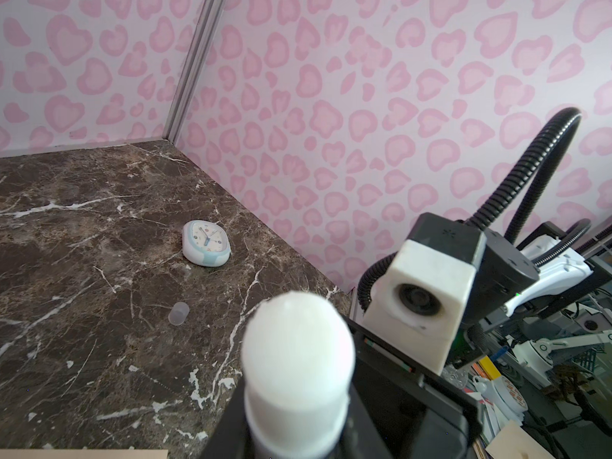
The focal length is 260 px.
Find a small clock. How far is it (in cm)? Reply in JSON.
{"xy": [207, 249], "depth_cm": 50.3}
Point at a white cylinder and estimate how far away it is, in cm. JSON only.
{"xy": [298, 354], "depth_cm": 5.0}
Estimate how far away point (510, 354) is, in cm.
106.1
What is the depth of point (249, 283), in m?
0.557
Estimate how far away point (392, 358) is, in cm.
14.1
